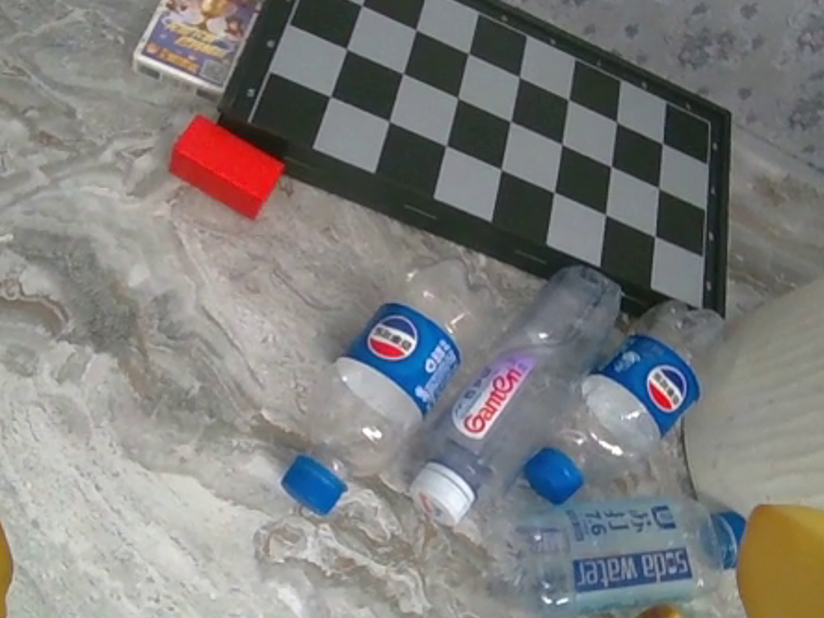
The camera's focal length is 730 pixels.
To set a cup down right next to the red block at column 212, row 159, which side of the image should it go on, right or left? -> Left
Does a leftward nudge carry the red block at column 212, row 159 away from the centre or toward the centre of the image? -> Away from the centre
